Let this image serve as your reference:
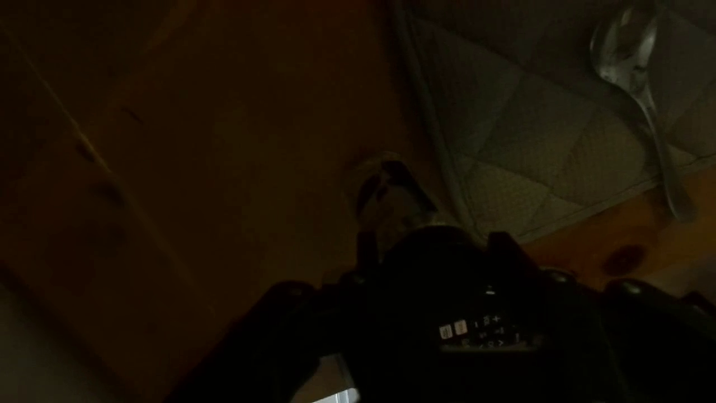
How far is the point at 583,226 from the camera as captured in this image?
0.269m

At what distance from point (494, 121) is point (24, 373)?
32.0 centimetres

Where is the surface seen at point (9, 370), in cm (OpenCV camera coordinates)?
(-21.1, 10.0, 24.7)

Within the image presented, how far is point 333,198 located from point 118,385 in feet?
0.690

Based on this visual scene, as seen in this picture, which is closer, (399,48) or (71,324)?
(399,48)

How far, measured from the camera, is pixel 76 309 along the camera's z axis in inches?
9.90

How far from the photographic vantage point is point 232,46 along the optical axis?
19.4cm

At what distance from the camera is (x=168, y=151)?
214mm

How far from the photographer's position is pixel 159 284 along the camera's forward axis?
0.824 feet

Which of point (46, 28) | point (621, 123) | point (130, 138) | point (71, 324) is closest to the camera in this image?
point (46, 28)

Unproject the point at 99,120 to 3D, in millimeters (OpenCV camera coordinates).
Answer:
(-128, -41, 202)

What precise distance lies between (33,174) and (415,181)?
19.4 centimetres

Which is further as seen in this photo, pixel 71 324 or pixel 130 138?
pixel 71 324

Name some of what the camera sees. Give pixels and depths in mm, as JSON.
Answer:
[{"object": "brown wooden table", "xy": [251, 139], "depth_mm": 217}, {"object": "dark remote", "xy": [483, 332], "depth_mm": 269}, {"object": "spoon", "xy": [637, 84], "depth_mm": 216}, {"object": "spice jar", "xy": [394, 193], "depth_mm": 183}, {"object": "quilted grey mat", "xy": [526, 134], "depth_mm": 227}]

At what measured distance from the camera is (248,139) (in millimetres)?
216

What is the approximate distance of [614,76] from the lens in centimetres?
21.1

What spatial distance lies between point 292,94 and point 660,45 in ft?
0.629

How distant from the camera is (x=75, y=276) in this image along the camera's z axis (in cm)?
24.1
